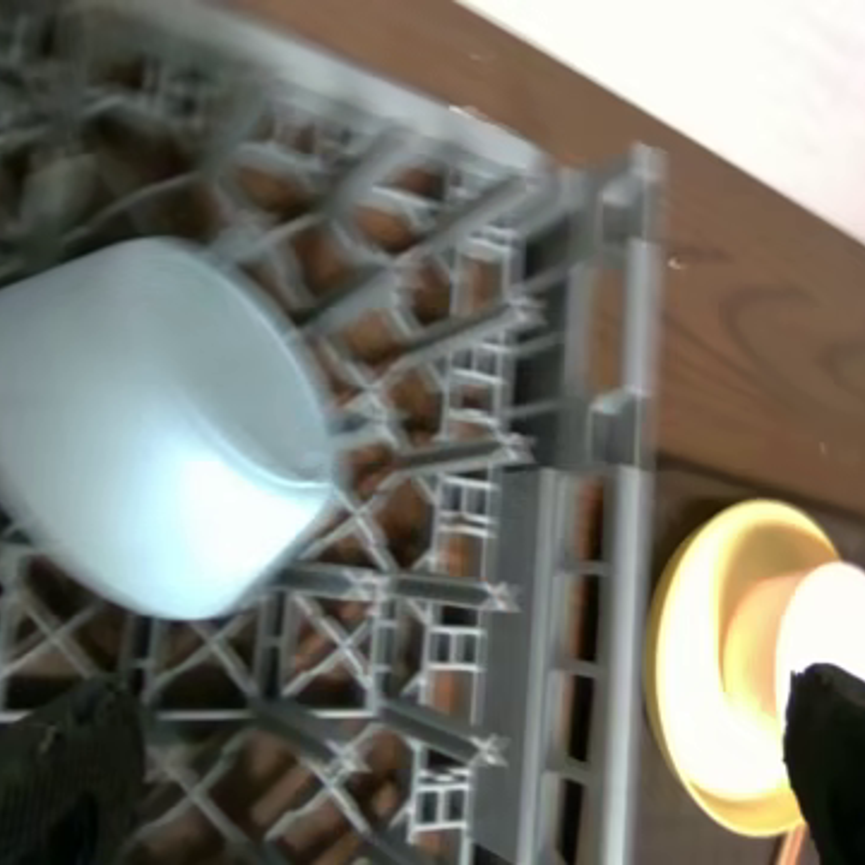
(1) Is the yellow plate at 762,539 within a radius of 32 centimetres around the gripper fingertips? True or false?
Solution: False.
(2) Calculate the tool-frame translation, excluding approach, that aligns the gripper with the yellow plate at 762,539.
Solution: Right: 18.4 centimetres / down: 19.0 centimetres.
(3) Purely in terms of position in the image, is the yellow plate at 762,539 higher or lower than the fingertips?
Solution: Higher.
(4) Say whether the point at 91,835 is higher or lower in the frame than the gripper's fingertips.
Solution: Lower.
